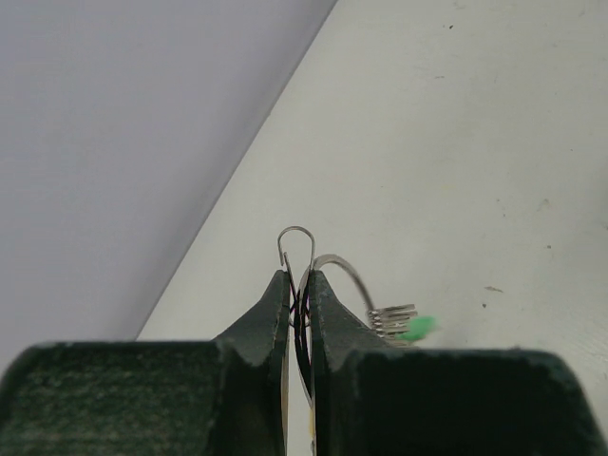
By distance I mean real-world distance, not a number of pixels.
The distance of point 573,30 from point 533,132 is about 112 mm.
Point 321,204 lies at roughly 499 mm from the camera.
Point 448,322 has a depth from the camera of 344 mm.
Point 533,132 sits 354 mm from the camera.
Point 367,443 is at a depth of 29 mm.
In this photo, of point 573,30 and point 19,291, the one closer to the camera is point 573,30.
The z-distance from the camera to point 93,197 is 572 mm.
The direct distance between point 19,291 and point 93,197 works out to 182 mm.
